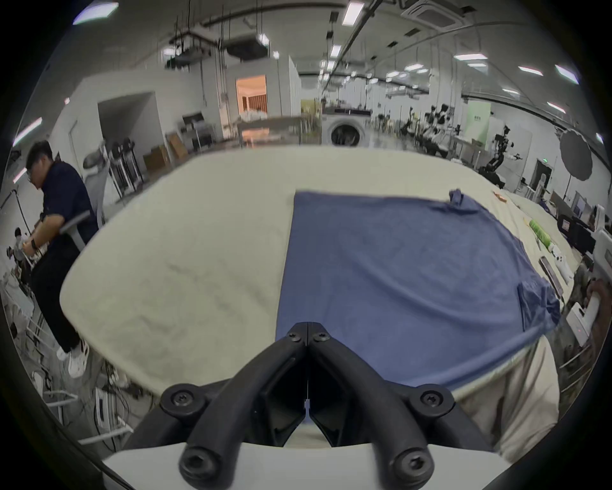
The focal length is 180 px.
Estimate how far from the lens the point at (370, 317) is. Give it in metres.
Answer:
0.206
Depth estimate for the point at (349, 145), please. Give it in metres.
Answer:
2.003
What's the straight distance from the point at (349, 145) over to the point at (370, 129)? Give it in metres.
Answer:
0.346
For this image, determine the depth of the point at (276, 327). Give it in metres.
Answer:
0.200
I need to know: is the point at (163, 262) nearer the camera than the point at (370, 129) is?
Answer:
yep
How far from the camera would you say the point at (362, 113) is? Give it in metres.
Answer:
1.659
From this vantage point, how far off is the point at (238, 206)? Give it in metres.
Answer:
0.414
